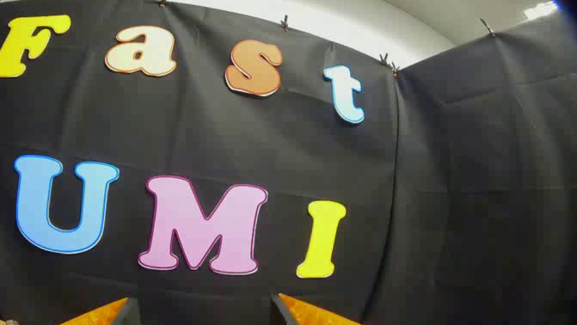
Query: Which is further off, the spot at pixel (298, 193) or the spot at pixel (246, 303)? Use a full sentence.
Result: Between the spot at pixel (298, 193) and the spot at pixel (246, 303), the greater distance from the camera belongs to the spot at pixel (298, 193).
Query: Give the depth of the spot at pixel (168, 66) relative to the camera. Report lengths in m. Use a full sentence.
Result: The picture puts the spot at pixel (168, 66) at a depth of 0.852 m.
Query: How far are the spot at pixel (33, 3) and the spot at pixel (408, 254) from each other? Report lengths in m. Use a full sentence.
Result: A string stretched from the spot at pixel (33, 3) to the spot at pixel (408, 254) would measure 2.003 m.
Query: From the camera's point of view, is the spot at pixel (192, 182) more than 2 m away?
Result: No.
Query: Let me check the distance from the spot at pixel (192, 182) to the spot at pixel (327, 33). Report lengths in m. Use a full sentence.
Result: The estimated distance from the spot at pixel (327, 33) to the spot at pixel (192, 182) is 1.056 m.
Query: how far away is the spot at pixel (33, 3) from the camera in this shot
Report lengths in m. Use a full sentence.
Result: Measured from the camera, the spot at pixel (33, 3) is 0.624 m away.
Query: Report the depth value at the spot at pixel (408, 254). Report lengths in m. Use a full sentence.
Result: From where the picture was taken, the spot at pixel (408, 254) is about 1.056 m away.
